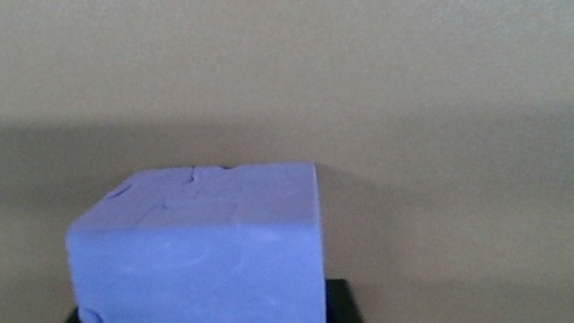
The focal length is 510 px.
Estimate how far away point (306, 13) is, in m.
0.165
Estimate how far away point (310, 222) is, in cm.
11.6
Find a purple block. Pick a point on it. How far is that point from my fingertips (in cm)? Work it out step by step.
Where the fingertips would meet: at (221, 297), depth ≈ 16.4 cm
Purple block: at (197, 262), depth ≈ 11.8 cm
Ahead = object depth − fingertip depth = 11.8 − 16.4 = -4.6 cm
Right of the fingertips ≈ -0.3 cm
Down from the fingertips ≈ -2.5 cm
Straight-line distance = √(ahead² + right² + down²) = √((-4.6)² + (-0.3)² + (-2.5)²) = 5.2 cm
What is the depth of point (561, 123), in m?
0.159
